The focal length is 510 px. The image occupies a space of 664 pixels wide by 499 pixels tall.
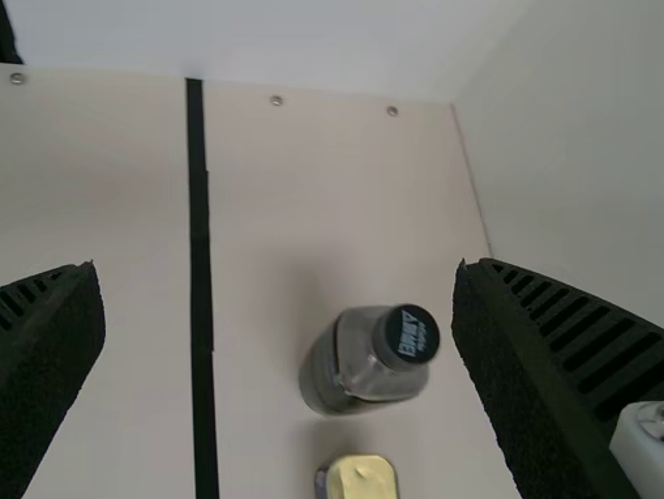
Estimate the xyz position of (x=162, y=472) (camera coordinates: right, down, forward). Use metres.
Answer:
(-0.130, 0.170, 0.388)

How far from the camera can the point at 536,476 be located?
7.6cm

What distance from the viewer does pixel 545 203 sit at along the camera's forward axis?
50.0 centimetres

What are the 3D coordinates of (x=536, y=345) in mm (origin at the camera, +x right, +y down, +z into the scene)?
(33, 16, 84)

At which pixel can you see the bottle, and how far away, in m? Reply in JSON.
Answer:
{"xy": [364, 367], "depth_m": 0.333}

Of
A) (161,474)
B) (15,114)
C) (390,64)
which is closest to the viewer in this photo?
(161,474)

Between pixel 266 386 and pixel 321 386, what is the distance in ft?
0.25

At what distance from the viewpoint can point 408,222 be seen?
0.55m

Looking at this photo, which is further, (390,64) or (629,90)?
(390,64)

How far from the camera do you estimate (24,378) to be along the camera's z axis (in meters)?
0.08

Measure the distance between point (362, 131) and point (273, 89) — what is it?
0.361 ft

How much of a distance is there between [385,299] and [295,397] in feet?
0.43

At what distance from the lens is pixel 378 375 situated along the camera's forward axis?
330mm

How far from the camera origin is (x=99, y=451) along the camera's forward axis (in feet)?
1.25

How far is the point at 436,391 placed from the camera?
1.589 feet

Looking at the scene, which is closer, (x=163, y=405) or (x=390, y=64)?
(x=163, y=405)

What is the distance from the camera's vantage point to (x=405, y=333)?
1.032ft

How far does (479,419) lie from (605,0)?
0.38 metres
